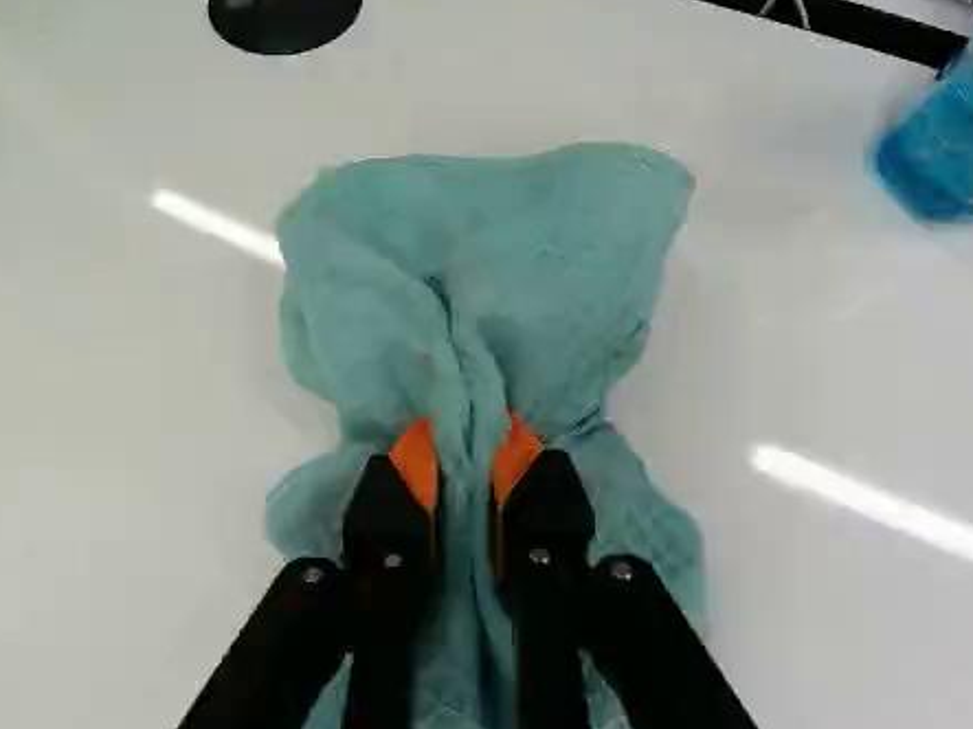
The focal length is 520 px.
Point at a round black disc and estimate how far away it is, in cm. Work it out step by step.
Pixel: (284, 1)
Edges: (209, 3), (361, 3)
Apparent span = 361 - 209 = 152 px
Physical span ~ 9.0 cm
Depth = focal length * physical span / apparent span = 520 * 9.0 / 152 = 30.8 cm
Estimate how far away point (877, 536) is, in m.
0.199
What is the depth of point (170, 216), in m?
0.253
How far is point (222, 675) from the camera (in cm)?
10.1
